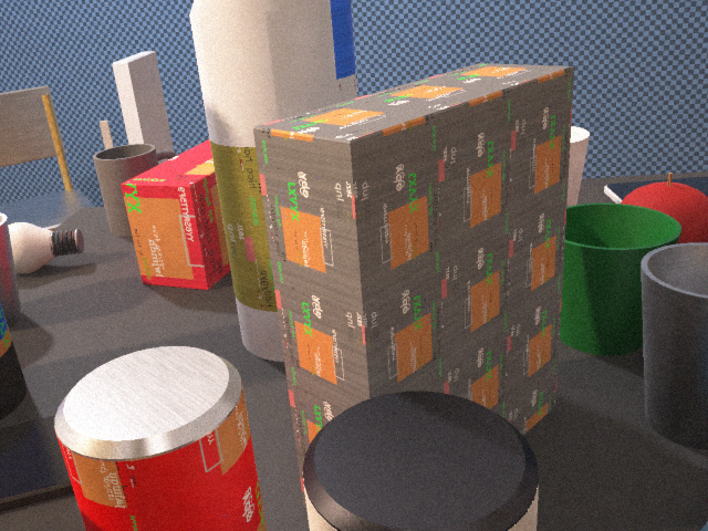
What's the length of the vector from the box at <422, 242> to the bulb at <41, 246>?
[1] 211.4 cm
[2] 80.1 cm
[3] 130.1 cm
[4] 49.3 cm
[4] 49.3 cm

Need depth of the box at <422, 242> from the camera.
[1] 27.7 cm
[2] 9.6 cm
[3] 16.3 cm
[1] 27.7 cm

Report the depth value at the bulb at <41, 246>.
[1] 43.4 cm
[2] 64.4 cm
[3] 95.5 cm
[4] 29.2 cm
[2] 64.4 cm

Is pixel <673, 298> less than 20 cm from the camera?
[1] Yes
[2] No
[2] No

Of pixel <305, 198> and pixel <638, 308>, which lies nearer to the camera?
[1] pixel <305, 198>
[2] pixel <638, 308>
[1] pixel <305, 198>

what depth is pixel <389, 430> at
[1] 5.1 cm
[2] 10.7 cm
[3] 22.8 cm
[3] 22.8 cm

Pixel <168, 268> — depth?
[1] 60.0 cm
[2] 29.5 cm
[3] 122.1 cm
[1] 60.0 cm

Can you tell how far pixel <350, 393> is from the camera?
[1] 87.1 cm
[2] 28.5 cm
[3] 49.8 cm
[2] 28.5 cm

